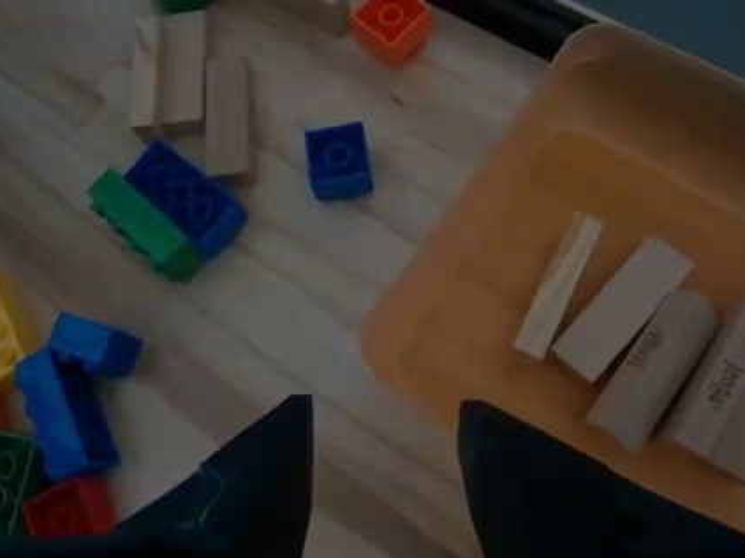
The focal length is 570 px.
### If a person described the small blue block at pixel (x=339, y=161) as being to the left of the small blue brick at pixel (x=83, y=340) here, did they get it right?
no

### Is it wrong to say the small blue block at pixel (x=339, y=161) isn't to the right of the long wooden block at pixel (x=601, y=333)?
no

### To nest the long wooden block at pixel (x=601, y=333) onto the small blue brick at pixel (x=83, y=340), which horizontal direction must the long wooden block at pixel (x=601, y=333) move as the camera sees it: right or left?
left

### In a 1x2 grid whose cells are indexed by increasing x, which cell contains the orange tray at pixel (x=647, y=143), column 0 or column 1?
column 1

